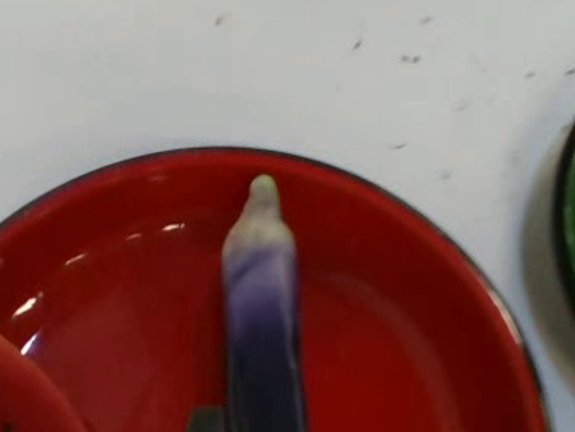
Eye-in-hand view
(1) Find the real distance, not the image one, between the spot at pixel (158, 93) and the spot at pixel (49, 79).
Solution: 5.5 cm
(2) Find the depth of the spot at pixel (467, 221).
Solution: 39.5 cm
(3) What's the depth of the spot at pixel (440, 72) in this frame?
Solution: 43.3 cm
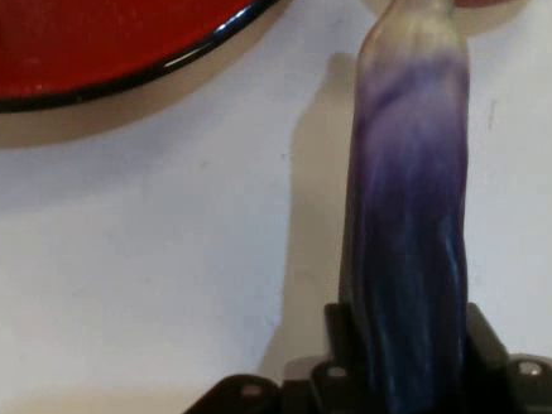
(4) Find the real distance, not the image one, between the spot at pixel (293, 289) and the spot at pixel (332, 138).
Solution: 5.3 cm
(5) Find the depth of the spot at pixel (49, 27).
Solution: 24.7 cm
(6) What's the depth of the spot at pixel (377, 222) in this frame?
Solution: 15.8 cm
